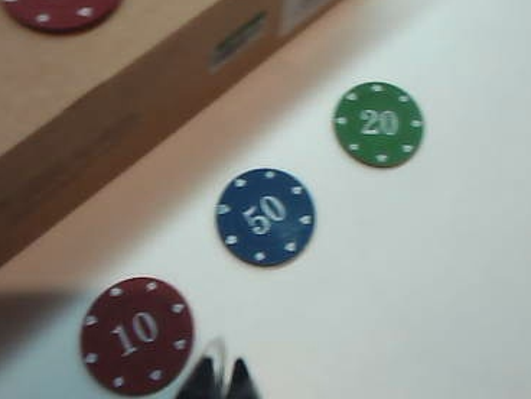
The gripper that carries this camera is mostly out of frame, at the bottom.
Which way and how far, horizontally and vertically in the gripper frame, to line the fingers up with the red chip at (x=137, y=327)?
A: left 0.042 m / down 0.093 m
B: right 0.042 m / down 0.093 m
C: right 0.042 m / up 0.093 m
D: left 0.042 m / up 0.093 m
A
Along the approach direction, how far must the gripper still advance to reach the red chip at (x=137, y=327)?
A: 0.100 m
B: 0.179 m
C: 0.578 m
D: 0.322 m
A
